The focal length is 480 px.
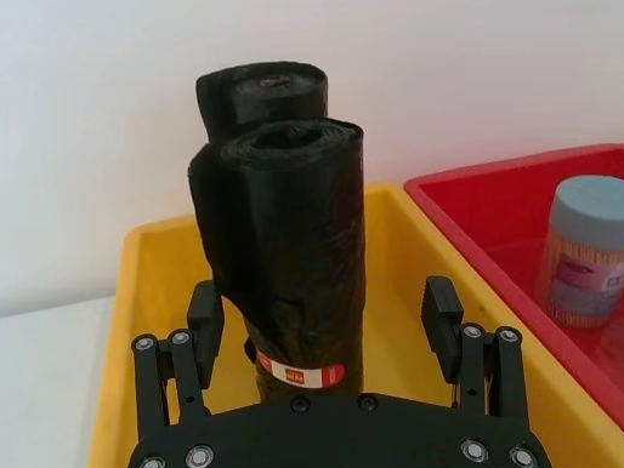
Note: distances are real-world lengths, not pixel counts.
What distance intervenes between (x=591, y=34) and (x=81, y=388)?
0.427 meters

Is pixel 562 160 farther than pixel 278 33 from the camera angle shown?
Yes

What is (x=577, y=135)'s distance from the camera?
15.72 inches

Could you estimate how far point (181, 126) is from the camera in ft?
0.985

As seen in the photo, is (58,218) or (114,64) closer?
(114,64)

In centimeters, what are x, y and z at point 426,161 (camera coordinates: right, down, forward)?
(8.8, -5.5, 36.7)

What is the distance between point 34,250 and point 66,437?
14.0 centimetres

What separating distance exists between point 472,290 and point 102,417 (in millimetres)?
171

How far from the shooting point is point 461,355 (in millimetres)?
148

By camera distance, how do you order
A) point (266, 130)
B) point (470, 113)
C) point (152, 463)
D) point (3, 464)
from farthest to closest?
point (470, 113), point (3, 464), point (266, 130), point (152, 463)

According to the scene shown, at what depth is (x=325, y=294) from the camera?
16.3cm

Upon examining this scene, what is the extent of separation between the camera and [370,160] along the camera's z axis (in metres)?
0.351

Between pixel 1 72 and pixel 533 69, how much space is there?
0.351m

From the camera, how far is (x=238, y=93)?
201 mm

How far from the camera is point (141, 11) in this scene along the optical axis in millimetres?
260

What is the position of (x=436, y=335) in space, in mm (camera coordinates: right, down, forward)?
(42, 34, 160)

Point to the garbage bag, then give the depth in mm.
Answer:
(285, 232), 146 mm

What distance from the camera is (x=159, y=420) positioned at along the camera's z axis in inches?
5.09
